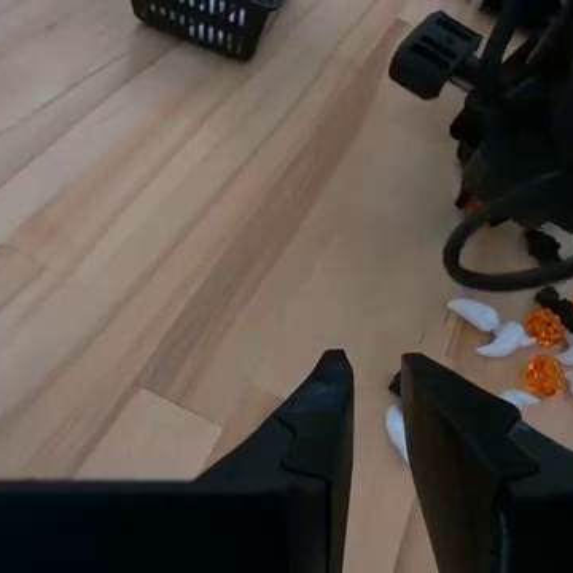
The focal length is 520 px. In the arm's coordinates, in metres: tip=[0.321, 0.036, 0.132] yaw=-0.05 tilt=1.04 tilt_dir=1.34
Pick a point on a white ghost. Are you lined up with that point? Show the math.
White ghost: at (513, 339)
Spot straight below the gripper: (267, 533)
Gap right in the image ≈ 0.131 m
Gap up in the image ≈ 0.110 m
Image right, in the arm's axes = (cos(yaw), sin(yaw)) = (cos(-0.05), sin(-0.05)) = (0.999, -0.050)
Image up, in the arm's axes = (-sin(yaw), cos(yaw)) = (0.050, 0.999)
Move = gap right × image right + gap up × image up = 0.131 × (0.999, -0.050) + 0.110 × (0.050, 0.999) = (0.136, 0.103) m
New position = tip + move = (0.321, 0.036) + (0.136, 0.103) = (0.457, 0.139) m
Length of the move = √(0.136² + 0.103²) = 0.171 m
Lined up (within 0.02 m)? 0.171 ≥ 0.02, so no
